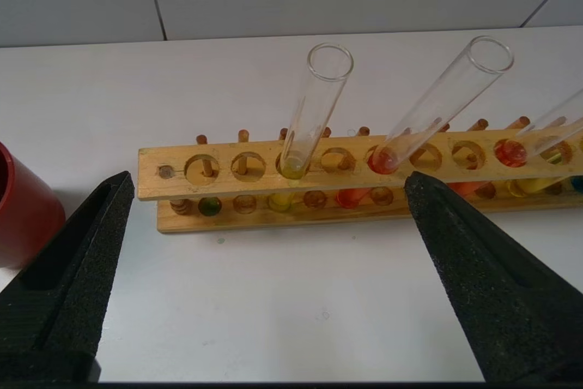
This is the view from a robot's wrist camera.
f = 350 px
[request] How wide does the tube at (483,61) measure? Tell me briefly.
[reply] Approximately 1.8 centimeters.
[request] Which is nearer to us in this shot, the tube at (483,61) or the wooden rack at (456,159)? Answer in a sentence.
[reply] It's the tube.
